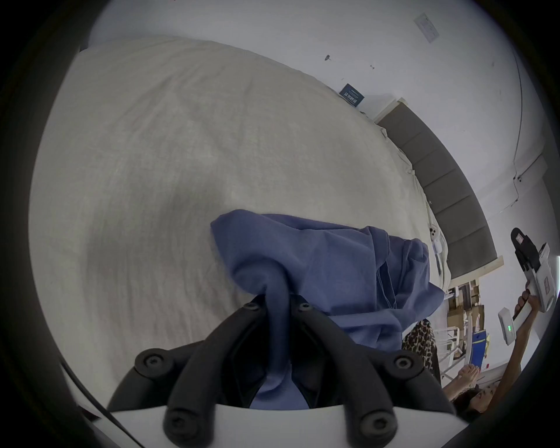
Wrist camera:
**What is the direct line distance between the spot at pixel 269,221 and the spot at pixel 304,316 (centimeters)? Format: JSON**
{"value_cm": 7.2}

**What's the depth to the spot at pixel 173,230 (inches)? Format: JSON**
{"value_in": 4.0}

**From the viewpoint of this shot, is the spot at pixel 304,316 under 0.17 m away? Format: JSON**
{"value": true}

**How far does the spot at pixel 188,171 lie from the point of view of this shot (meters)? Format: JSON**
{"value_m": 0.125}

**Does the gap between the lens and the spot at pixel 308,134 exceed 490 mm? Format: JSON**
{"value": false}

